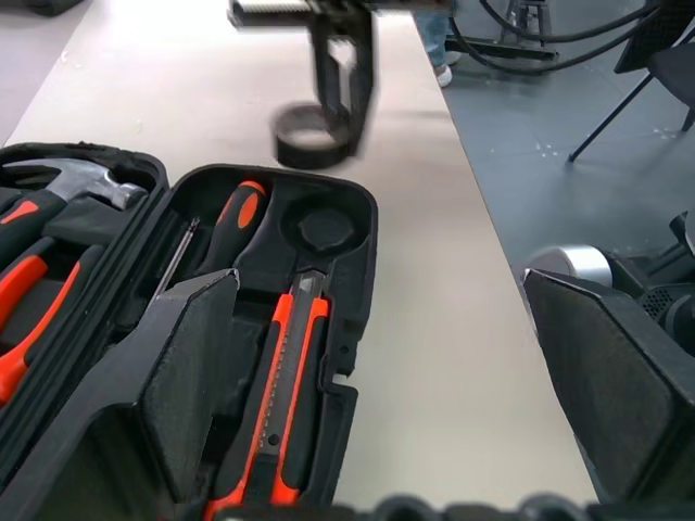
Tell me the distance between the camera and the spot at column 205, row 480. Use mm. Number only. 191
Looking at this photo, what's the depth of the spot at column 209, row 208, in mm? Number only. 287
How far away from the viewer does the orange-black utility knife at pixel column 288, row 370 sit, in mm? Number only. 214
Is the spot at column 166, row 390 nearer to the point the photo was taken from than the spot at column 126, row 274? Return a boolean. True
